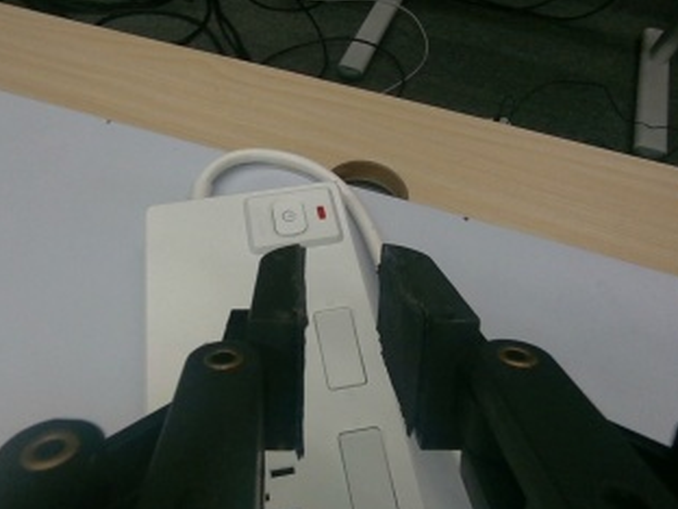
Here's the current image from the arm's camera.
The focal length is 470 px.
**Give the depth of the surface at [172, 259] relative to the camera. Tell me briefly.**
I'd estimate 7.3 inches.

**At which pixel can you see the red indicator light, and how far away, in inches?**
[322, 212], 7.9 inches

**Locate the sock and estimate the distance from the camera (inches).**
I can't find the sock in this picture.

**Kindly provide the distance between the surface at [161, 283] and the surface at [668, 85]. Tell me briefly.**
60.2 inches or so.

